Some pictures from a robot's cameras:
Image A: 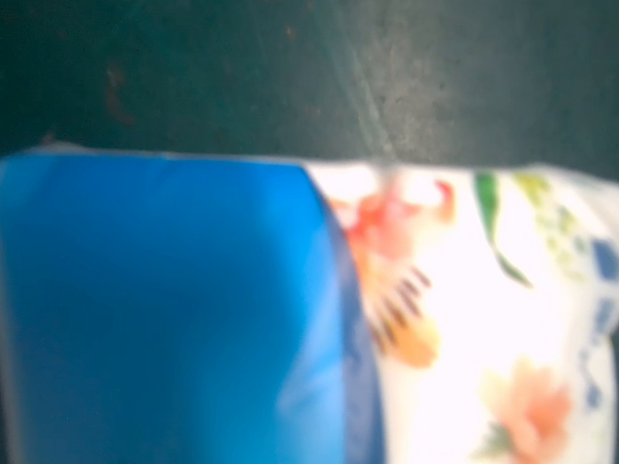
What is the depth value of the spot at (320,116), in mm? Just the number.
101
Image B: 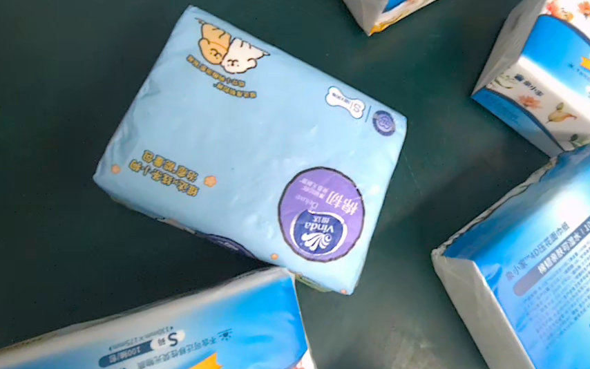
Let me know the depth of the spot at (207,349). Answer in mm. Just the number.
213
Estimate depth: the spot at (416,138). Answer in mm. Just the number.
314
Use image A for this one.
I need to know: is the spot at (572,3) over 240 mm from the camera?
no
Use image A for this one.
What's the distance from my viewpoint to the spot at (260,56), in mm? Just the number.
99
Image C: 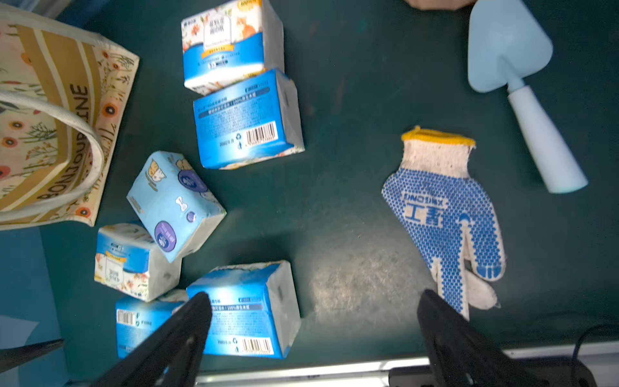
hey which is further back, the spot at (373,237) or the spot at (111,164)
spot at (111,164)
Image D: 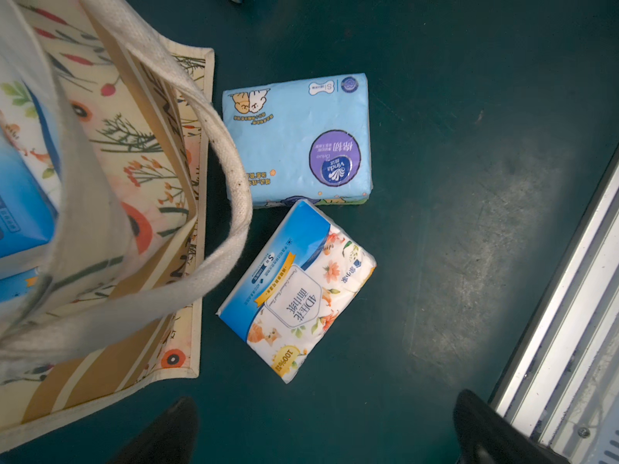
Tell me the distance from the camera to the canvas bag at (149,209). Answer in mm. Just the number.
150
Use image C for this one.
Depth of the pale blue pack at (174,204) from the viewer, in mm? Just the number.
330
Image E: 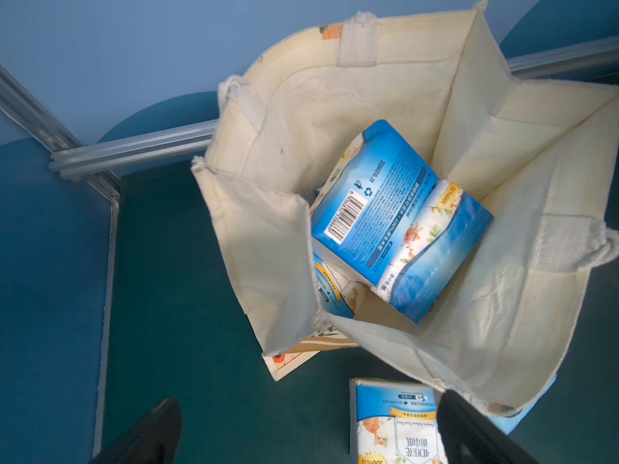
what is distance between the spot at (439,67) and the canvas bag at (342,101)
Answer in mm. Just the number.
87
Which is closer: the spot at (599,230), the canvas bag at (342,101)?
spot at (599,230)
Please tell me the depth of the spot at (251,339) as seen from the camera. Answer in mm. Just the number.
377
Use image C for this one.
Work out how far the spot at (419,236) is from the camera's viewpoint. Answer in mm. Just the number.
256
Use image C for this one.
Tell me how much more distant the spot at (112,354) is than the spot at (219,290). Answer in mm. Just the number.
191
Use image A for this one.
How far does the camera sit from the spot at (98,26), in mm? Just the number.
96
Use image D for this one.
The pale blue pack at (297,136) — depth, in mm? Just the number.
239
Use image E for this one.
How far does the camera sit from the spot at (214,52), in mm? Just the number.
392
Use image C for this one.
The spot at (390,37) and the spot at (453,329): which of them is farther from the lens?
spot at (390,37)
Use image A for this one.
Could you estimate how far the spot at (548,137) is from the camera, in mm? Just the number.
107
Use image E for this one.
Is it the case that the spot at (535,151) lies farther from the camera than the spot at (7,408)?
no
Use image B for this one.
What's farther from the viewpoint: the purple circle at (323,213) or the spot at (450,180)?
spot at (450,180)
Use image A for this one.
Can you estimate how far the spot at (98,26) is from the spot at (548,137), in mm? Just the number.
139
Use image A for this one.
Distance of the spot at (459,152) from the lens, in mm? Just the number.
105
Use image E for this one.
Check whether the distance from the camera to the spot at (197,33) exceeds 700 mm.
no
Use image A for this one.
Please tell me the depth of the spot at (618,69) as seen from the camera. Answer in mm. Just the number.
109
